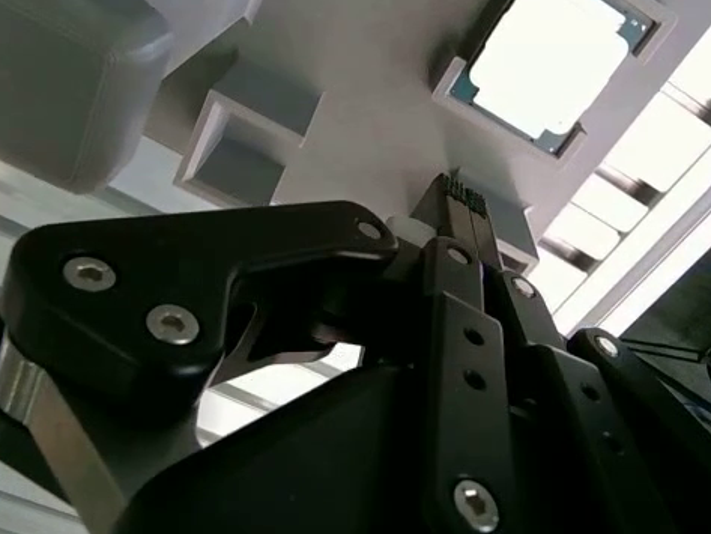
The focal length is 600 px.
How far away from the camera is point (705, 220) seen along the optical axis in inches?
9.68

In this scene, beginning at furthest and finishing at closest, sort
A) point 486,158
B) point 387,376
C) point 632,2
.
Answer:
point 486,158 → point 632,2 → point 387,376

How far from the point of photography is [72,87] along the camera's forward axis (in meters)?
0.09

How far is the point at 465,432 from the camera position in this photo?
74mm

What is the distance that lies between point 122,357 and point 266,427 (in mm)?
19

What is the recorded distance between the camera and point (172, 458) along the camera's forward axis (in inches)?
2.87

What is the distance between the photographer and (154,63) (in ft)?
0.29

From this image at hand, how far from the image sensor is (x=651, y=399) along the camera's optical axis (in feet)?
0.34

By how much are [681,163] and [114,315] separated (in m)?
0.23

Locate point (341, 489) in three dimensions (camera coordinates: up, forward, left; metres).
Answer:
(-0.025, 0.068, 0.001)

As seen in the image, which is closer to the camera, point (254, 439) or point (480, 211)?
point (254, 439)

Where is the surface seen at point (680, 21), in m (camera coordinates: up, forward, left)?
(0.086, 0.198, -0.114)

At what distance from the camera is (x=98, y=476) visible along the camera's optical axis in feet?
0.23

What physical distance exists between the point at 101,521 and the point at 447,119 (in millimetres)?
189

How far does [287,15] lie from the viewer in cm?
20.9

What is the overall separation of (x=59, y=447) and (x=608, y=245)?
0.775 ft

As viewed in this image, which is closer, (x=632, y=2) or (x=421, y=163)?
(x=632, y=2)

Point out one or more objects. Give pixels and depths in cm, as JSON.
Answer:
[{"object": "cpu", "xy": [553, 50], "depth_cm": 19.3}]
